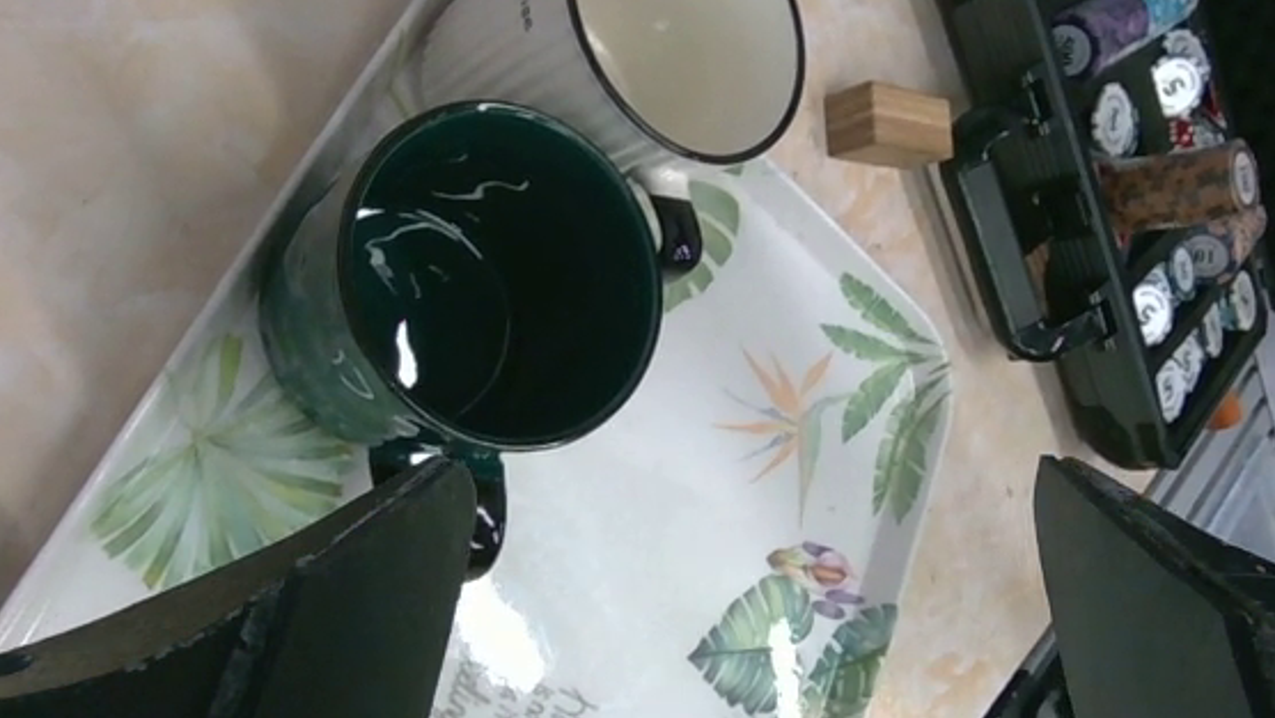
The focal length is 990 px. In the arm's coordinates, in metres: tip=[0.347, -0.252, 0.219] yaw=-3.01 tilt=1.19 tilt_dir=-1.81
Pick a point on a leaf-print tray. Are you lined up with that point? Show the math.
Leaf-print tray: at (675, 620)
Where the gripper would land if lowered straight down: (311, 507)
Gap right in the picture ≈ 0.138 m
Gap up in the picture ≈ -0.040 m
Picture right, in the arm's axes = (cos(yaw), sin(yaw)) = (cos(-3.01), sin(-3.01)) = (-0.991, -0.131)
Picture up, in the arm's axes = (-sin(yaw), cos(yaw)) = (0.131, -0.991)
Move = gap right × picture right + gap up × picture up = 0.138 × (-0.991, -0.131) + (-0.040) × (0.131, -0.991) = (-0.142, 0.022) m
Target = tip + move = (0.347, -0.252) + (-0.142, 0.022) = (0.205, -0.230) m
Distance to move = √((-0.142)² + 0.022²) = 0.144 m
Lined up (within 0.02 m)? 0.144 ≥ 0.02, so no
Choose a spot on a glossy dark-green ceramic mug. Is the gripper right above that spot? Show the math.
Glossy dark-green ceramic mug: at (459, 285)
Where the gripper would land if lowered straight down: (311, 507)
Gap right in the picture ≈ 0.036 m
Gap up in the picture ≈ 0.072 m
Picture right, in the arm's axes = (cos(yaw), sin(yaw)) = (cos(-3.01), sin(-3.01)) = (-0.991, -0.131)
Picture up, in the arm's axes = (-sin(yaw), cos(yaw)) = (0.131, -0.991)
Move = gap right × picture right + gap up × picture up = 0.036 × (-0.991, -0.131) + 0.072 × (0.131, -0.991) = (-0.026, -0.076) m
Target = tip + move = (0.347, -0.252) + (-0.026, -0.076) = (0.321, -0.328) m
Distance to move = √((-0.026)² + (-0.076)²) = 0.080 m
Lined up (within 0.02 m)? 0.080 ≥ 0.02, so no
